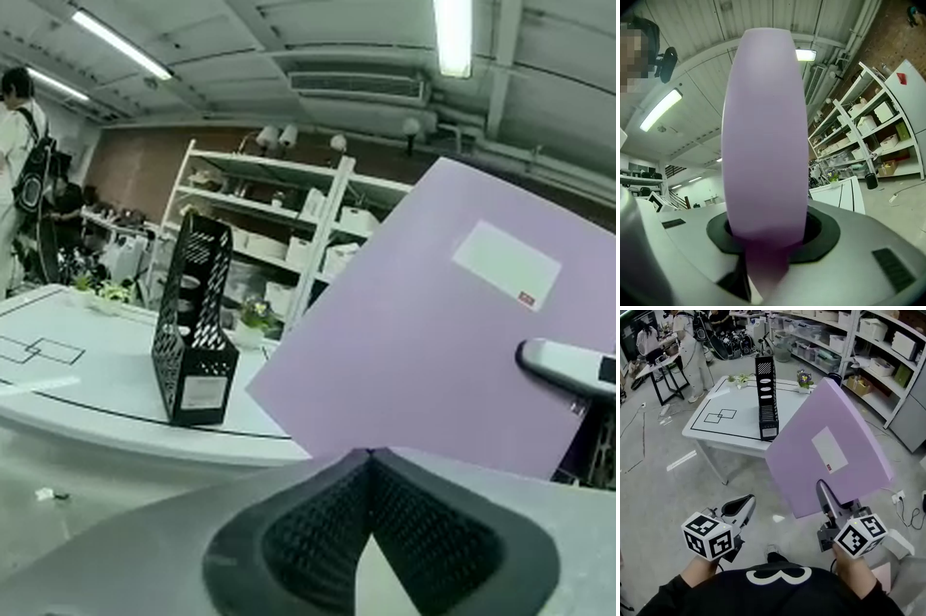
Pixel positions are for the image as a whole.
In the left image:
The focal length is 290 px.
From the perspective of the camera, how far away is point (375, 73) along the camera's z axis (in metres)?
2.12

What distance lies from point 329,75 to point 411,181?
50.07 inches

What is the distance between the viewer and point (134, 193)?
4.75 meters

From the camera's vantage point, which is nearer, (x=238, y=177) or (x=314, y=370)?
(x=314, y=370)

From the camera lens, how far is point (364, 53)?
1.87 metres

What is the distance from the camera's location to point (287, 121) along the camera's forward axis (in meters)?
3.38

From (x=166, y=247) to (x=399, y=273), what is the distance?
3.37 m

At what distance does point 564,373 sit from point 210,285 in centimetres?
58.6

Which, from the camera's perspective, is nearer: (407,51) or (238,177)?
(407,51)

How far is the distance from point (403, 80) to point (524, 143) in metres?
1.40

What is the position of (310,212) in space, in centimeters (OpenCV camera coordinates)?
(0.4, -83.4, 251.2)

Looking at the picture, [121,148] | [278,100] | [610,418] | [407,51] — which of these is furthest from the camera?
[121,148]

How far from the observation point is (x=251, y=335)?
0.85m

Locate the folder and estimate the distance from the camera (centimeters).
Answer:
[441, 325], 23.0 centimeters

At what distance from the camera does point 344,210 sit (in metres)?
2.31

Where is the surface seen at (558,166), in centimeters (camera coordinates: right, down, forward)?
(196.8, -117.3, 168.5)

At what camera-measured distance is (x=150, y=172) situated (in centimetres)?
459.9

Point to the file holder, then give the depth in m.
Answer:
[195, 321], 0.642 m

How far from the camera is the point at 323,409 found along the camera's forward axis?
242 millimetres
